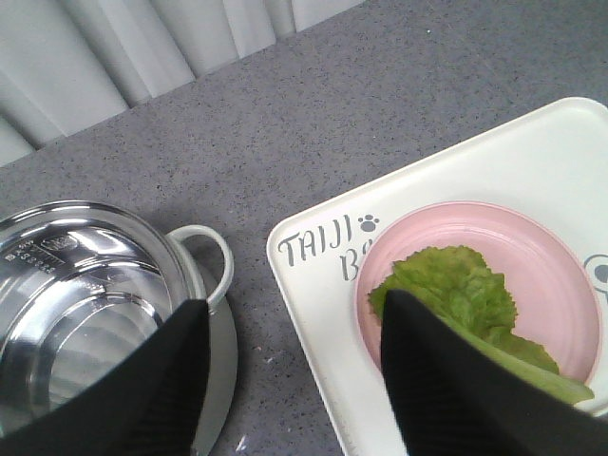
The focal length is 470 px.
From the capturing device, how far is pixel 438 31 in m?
0.573

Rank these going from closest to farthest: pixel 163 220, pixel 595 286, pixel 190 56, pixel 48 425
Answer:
pixel 48 425
pixel 595 286
pixel 163 220
pixel 190 56

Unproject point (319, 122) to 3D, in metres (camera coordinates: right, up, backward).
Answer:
(0.031, 0.098, -0.543)

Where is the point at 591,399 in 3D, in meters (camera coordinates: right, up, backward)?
(0.235, -0.152, -0.367)

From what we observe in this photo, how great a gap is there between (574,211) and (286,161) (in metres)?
0.290

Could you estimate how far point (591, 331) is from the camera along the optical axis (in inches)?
14.74

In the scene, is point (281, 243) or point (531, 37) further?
point (531, 37)

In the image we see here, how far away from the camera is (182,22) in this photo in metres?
0.541

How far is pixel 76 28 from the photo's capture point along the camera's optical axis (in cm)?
49.2

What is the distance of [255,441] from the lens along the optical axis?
1.299ft

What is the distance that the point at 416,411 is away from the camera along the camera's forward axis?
0.095 metres

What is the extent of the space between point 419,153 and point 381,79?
0.374 ft

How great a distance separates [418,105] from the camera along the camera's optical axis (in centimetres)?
52.8

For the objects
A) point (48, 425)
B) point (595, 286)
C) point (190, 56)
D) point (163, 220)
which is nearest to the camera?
point (48, 425)

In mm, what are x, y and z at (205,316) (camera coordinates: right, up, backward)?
(-21, -26, -111)

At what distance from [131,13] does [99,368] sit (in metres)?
0.353

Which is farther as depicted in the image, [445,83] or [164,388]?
[445,83]

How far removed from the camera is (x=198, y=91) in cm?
59.9

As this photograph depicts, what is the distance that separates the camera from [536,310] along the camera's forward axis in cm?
39.8

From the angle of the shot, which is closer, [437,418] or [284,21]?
[437,418]

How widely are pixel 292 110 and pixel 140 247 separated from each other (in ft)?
0.868

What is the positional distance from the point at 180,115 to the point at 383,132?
0.252m

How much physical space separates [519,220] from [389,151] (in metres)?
0.148
